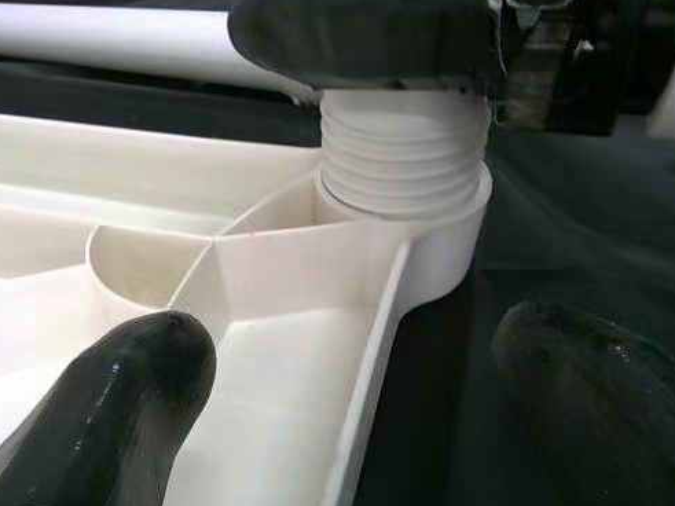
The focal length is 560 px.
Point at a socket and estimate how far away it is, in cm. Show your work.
Position in the image: (406, 169)
Endpoints: (322, 154), (483, 154)
Size in the image = 483 - 322 = 161 px
True size ≈ 4.9 cm
Depth = focal length × true size / size in the image = 560 × 4.9 / 161 = 17.0 cm
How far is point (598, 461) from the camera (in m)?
0.072
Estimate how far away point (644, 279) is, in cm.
19.4
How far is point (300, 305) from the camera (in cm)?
18.4
